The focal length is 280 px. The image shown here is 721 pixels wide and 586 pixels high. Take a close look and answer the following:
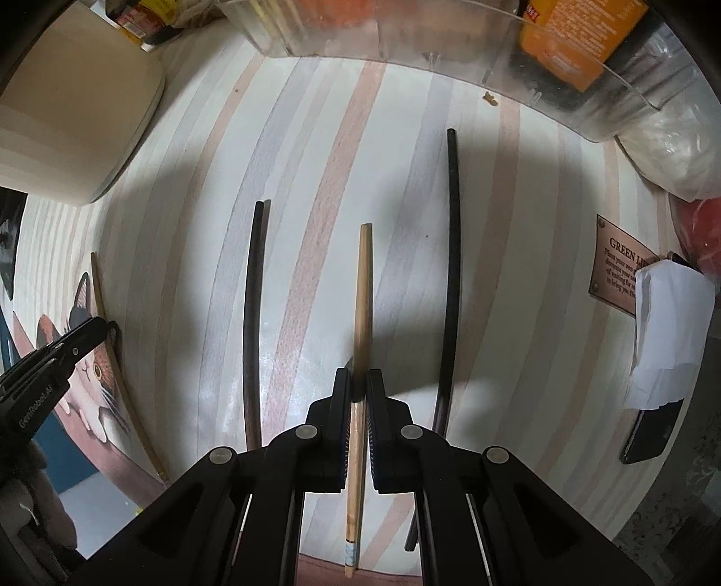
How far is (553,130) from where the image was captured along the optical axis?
0.350 feet

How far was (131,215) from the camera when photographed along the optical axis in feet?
0.448

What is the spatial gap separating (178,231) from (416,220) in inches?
5.16

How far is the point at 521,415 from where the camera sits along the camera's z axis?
12.0cm

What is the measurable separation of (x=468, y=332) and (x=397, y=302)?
0.036 metres

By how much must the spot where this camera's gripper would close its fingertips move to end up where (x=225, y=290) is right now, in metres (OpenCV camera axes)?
(-0.070, -0.044, 0.002)

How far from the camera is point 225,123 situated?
126mm

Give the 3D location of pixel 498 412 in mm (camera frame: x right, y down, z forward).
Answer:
(69, 54, 121)

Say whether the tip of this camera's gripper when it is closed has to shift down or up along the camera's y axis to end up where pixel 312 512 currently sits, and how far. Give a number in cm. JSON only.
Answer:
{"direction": "down", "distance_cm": 9.1}

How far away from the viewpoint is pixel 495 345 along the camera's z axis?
120 mm

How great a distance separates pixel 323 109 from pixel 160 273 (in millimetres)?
132

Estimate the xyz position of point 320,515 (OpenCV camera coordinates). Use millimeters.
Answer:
(-25, 130, 136)

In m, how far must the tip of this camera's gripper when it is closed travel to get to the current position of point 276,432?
0.056

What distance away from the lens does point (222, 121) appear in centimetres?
12.6

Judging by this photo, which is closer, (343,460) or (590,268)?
(343,460)

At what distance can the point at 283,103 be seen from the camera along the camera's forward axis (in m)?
0.122

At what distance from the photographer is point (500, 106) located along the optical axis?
0.109 meters

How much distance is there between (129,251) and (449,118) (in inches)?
8.35

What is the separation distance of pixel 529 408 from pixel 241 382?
152 millimetres

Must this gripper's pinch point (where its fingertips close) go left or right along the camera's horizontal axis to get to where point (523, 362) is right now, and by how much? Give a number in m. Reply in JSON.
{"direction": "right", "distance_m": 0.079}

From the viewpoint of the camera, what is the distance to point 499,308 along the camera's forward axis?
0.388 feet

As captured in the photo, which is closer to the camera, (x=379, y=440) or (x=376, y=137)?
(x=379, y=440)

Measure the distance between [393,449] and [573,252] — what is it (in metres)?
0.129

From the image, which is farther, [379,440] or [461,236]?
[461,236]

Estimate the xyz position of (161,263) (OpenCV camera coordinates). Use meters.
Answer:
(-0.120, -0.025, 0.135)
